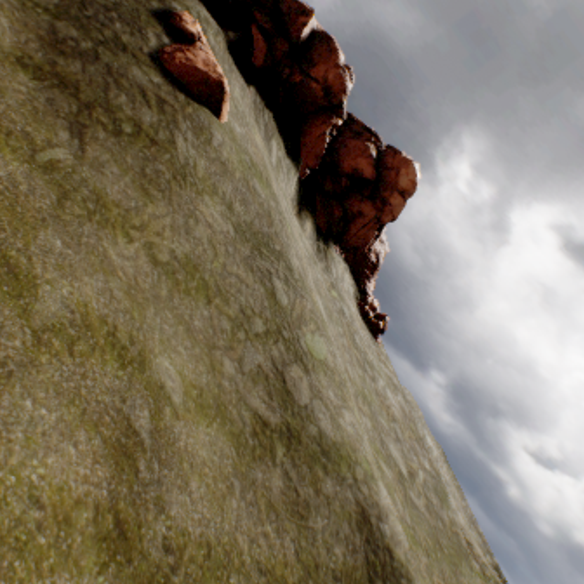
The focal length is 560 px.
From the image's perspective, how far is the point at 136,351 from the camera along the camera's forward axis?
36.3ft

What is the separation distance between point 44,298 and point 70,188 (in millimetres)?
2978

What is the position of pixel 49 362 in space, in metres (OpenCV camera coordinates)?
(-3.80, 1.05, 8.82)

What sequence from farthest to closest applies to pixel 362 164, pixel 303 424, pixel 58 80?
pixel 362 164 → pixel 303 424 → pixel 58 80

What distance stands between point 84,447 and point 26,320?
216cm

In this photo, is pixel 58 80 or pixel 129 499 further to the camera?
pixel 58 80

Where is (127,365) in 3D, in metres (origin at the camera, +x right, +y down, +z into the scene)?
(-3.10, 1.33, 10.63)

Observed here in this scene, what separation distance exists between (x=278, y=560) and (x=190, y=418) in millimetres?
3786

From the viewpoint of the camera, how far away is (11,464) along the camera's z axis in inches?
296

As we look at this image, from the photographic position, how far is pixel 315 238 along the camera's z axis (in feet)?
104

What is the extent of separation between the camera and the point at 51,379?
8.72 meters

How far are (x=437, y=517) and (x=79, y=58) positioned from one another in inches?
1022

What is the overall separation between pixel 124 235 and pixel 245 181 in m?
7.57

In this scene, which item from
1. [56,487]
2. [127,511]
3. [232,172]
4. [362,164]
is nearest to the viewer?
[56,487]

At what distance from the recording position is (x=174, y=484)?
10698 millimetres

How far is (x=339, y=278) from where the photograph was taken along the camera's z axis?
113ft

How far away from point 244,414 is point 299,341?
4.73 metres

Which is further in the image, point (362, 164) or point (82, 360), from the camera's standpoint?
point (362, 164)

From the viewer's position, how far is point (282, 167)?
88.8ft

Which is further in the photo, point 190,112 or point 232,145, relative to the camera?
point 232,145

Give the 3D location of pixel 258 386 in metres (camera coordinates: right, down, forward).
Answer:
(-0.94, 2.47, 15.36)

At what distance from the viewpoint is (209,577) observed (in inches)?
418

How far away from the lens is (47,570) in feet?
24.6
